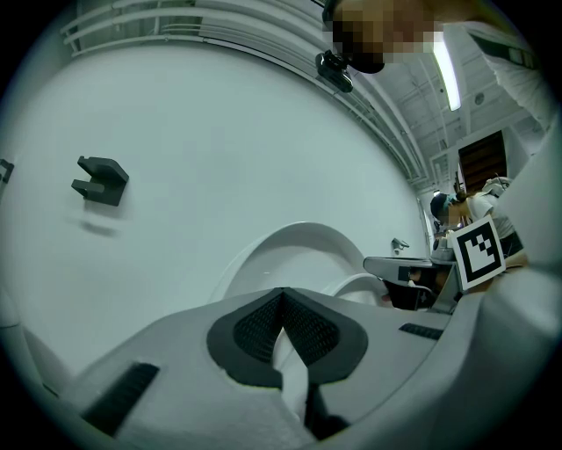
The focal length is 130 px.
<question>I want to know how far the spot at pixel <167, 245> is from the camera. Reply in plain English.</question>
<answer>The spot at pixel <167, 245> has a depth from the camera of 25.7 centimeters.</answer>
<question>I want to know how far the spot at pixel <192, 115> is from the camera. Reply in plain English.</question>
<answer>The spot at pixel <192, 115> has a depth from the camera of 37.2 centimeters.</answer>
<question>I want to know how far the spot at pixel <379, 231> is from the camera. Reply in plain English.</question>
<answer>The spot at pixel <379, 231> has a depth from the camera of 83.1 centimeters.</answer>
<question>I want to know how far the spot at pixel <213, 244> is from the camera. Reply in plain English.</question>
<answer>The spot at pixel <213, 244> has a depth from the camera of 31.7 centimeters.</answer>
